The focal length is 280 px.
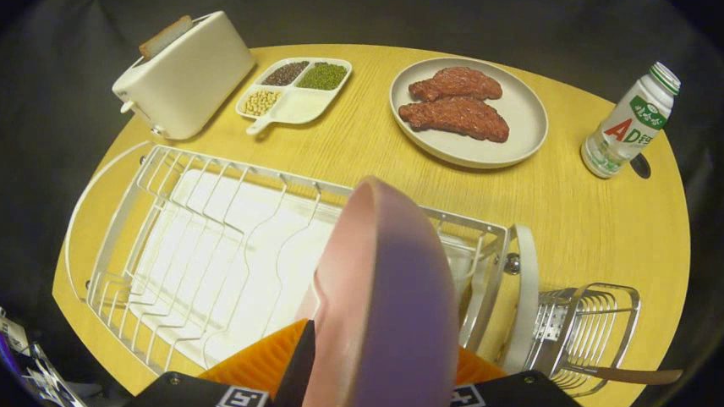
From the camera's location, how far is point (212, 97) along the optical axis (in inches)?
14.65

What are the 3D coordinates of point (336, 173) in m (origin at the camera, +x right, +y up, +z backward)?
(-0.028, 0.038, -0.304)

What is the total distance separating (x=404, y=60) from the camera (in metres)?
0.395

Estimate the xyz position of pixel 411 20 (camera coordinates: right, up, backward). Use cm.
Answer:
(8.6, 36.1, -37.2)

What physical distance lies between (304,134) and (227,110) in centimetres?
17.8

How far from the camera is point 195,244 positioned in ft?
0.925

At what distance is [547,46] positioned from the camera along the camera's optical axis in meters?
0.305

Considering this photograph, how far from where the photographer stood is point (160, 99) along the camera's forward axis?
283mm

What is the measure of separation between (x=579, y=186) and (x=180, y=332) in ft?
1.635

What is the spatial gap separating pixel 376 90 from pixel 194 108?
0.276 m

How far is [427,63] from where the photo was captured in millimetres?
343

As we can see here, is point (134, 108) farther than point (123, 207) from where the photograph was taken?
Yes

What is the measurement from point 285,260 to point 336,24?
0.480 m

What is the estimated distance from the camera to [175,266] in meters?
0.271

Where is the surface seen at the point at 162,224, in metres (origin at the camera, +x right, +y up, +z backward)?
(-0.267, -0.030, -0.302)

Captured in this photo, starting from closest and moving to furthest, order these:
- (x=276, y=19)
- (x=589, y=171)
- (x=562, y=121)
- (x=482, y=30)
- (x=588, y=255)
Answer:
1. (x=588, y=255)
2. (x=589, y=171)
3. (x=562, y=121)
4. (x=482, y=30)
5. (x=276, y=19)

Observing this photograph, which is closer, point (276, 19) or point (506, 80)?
point (506, 80)

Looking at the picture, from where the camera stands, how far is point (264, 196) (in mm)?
296

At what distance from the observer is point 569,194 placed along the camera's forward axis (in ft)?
0.821

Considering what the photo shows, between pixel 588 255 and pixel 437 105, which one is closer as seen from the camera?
pixel 588 255

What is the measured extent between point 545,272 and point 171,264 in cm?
41.3

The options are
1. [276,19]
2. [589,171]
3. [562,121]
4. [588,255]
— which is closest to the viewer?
[588,255]

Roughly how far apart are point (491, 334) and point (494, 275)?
93mm
